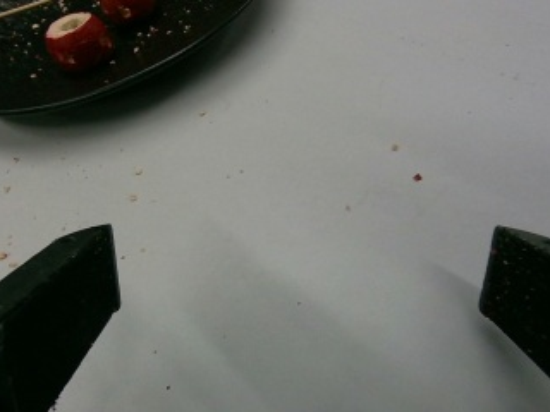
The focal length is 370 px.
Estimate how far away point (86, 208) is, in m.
0.151
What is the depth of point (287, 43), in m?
0.188
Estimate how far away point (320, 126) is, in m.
0.151
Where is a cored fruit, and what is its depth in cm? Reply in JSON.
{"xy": [78, 42], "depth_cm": 17.7}
